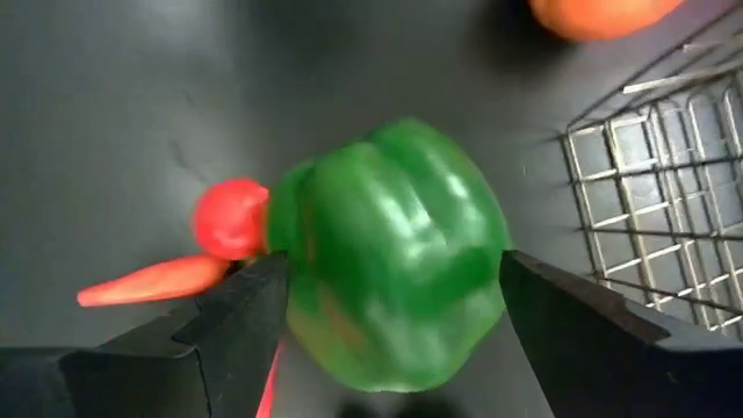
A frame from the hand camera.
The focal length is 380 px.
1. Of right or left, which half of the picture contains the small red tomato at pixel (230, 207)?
left
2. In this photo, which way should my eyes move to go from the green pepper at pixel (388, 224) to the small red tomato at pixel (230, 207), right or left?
left
